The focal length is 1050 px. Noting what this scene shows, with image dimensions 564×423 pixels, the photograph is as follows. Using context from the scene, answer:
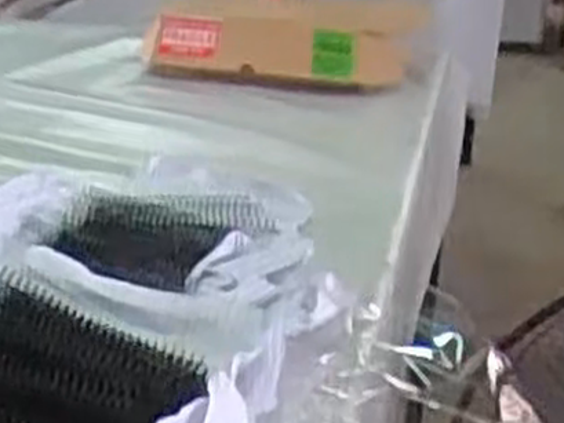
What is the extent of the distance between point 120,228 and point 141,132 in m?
0.211

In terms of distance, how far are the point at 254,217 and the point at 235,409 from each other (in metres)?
0.318

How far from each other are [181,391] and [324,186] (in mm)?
376

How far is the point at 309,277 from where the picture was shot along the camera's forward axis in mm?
736

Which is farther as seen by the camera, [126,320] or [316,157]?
[316,157]

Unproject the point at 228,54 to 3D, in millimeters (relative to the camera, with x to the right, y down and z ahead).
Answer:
(-61, -181, 1203)

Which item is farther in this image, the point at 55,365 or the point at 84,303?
the point at 84,303

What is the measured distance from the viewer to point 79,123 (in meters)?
1.080

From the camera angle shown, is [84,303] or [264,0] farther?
[264,0]

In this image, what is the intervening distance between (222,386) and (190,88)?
0.638 meters

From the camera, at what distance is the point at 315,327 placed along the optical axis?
27.24 inches

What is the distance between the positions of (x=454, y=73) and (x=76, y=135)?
515 mm

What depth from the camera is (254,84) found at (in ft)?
3.913

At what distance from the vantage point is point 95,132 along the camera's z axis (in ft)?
3.467

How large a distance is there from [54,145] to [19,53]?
1.350 feet

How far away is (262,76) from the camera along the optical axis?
3.949 feet

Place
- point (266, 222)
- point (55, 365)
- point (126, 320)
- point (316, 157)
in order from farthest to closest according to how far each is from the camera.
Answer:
point (316, 157), point (266, 222), point (126, 320), point (55, 365)

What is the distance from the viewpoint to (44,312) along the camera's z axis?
0.645 metres

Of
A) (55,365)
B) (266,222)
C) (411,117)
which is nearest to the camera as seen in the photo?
(55,365)

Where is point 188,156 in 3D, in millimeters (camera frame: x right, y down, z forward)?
(-88, -52, 986)

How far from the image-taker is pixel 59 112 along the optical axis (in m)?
1.100

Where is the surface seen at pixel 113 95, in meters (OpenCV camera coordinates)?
(-0.185, -0.128, 1.143)

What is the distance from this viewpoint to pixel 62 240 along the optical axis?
2.730ft
